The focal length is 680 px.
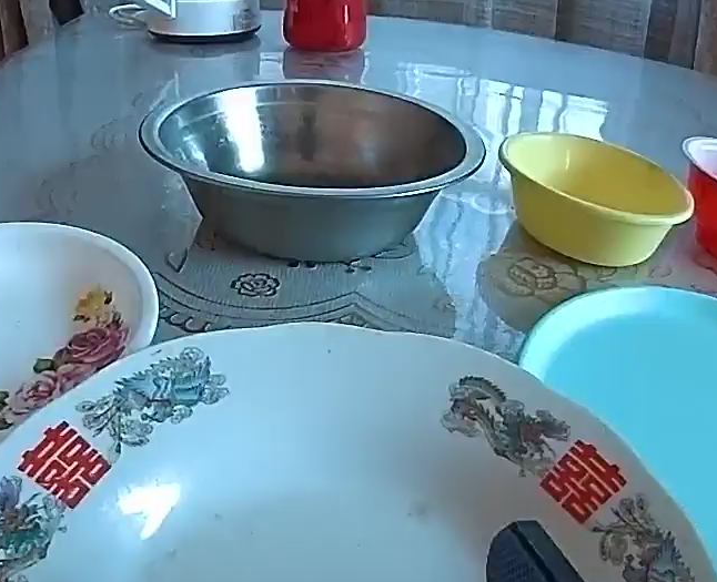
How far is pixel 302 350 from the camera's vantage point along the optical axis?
0.215m

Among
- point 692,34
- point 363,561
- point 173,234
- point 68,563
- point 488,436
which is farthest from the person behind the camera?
point 692,34

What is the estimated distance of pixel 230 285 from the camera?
0.310m

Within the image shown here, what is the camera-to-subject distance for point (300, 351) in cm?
21.5

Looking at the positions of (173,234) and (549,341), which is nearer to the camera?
(549,341)

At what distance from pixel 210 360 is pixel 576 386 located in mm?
148

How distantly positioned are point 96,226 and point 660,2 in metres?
1.155

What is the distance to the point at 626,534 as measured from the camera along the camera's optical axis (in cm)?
17.1

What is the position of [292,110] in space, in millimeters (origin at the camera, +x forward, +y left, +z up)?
(404, 38, 110)

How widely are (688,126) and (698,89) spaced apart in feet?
0.746

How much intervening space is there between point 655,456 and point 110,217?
0.969 ft

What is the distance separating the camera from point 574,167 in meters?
0.415

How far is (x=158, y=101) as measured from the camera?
0.538m

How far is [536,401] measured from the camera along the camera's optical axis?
0.206 meters

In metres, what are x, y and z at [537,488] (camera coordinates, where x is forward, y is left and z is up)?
(0.190, -0.054, -0.056)

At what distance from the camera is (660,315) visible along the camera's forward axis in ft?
1.030

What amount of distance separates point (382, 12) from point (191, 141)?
928mm

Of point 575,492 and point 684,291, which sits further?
point 684,291

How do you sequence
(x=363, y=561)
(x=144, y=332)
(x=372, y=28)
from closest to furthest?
(x=363, y=561), (x=144, y=332), (x=372, y=28)

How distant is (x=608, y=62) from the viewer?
83.6 centimetres

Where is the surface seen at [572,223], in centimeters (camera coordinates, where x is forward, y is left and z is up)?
(34.0, -11.1, 3.5)

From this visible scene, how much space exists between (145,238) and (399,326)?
140 millimetres

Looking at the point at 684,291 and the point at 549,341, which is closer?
the point at 549,341
